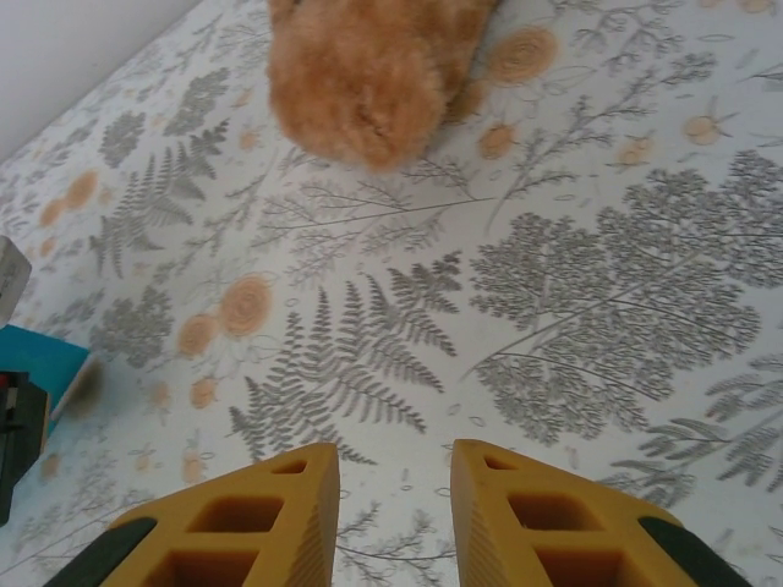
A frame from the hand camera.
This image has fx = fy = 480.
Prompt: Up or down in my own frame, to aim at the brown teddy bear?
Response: up

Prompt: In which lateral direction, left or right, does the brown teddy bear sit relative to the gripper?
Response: left

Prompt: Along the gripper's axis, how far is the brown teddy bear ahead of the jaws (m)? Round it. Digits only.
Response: 0.16

